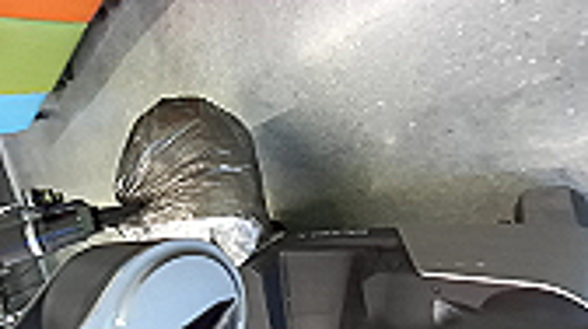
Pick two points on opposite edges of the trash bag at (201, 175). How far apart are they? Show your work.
Actual size ≈ 23.6 cm
Endpoints: (124, 157), (260, 189)
Size in the image = √((260 - 124)² + (189 - 157)²) = 140 px
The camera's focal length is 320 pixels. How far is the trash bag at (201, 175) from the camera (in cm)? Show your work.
Depth = focal length × actual size / size in the image = 320 × 23.6 / 140 = 53.9 cm
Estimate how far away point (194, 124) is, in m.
0.526
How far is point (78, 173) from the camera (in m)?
1.717
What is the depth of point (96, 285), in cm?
23.7
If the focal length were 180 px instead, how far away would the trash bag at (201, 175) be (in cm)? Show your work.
Depth = focal length × actual size / size in the image = 180 × 23.6 / 140 = 30.3 cm
